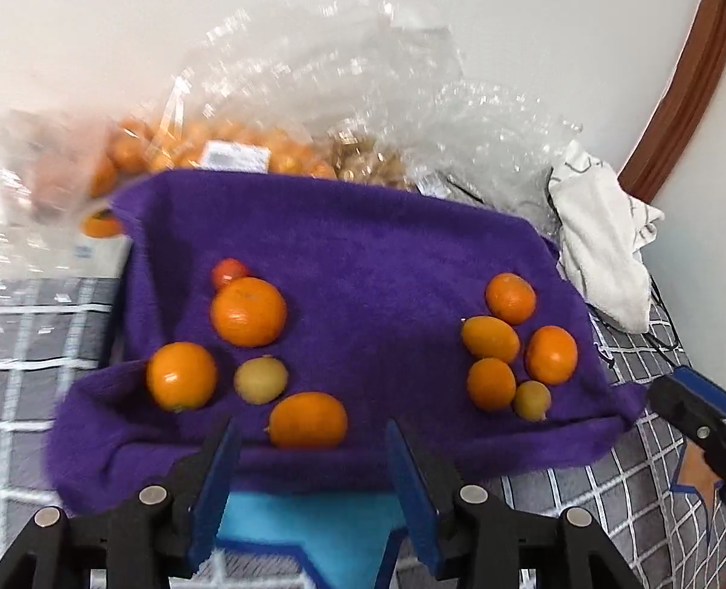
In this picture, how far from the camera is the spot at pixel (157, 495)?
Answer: roughly 0.063 m
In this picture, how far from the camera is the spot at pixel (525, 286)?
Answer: roughly 0.269 m
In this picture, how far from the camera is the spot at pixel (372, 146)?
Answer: roughly 0.328 m
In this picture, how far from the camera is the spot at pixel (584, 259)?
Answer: roughly 0.336 m
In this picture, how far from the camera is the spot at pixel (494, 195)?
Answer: roughly 0.385 m
